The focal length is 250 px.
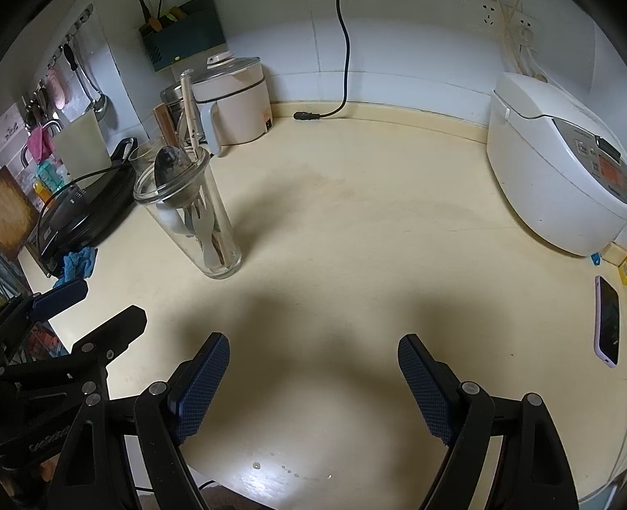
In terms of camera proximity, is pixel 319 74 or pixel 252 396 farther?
pixel 319 74

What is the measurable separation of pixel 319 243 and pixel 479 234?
22.9cm

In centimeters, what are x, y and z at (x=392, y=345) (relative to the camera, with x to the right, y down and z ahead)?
(8.0, 9.0, 23.3)

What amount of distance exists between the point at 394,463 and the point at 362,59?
674 mm

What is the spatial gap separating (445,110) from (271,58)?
0.427 metres

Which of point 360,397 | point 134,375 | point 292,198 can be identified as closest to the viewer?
point 360,397

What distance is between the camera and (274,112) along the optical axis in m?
0.586

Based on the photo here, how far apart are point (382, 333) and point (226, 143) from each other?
51.7cm

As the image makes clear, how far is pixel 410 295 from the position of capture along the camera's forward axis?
0.866ft

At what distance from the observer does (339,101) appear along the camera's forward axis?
52.4 cm

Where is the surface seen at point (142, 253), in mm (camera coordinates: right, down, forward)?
(-294, -7, 361)

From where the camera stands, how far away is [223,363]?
10.2 cm

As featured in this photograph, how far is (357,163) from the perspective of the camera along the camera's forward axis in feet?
1.395

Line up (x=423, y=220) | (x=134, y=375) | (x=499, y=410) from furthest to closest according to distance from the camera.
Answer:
(x=423, y=220) → (x=134, y=375) → (x=499, y=410)

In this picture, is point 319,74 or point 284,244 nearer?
point 284,244

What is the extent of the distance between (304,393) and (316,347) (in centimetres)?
4.9

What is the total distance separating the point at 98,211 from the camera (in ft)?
1.191

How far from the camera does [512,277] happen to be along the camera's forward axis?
0.254 meters

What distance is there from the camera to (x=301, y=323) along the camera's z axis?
0.854ft

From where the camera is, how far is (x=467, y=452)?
0.041 metres

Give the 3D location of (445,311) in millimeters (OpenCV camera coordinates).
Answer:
(146, 60, 246)

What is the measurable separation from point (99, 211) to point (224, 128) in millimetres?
320

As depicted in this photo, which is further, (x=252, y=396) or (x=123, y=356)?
(x=123, y=356)
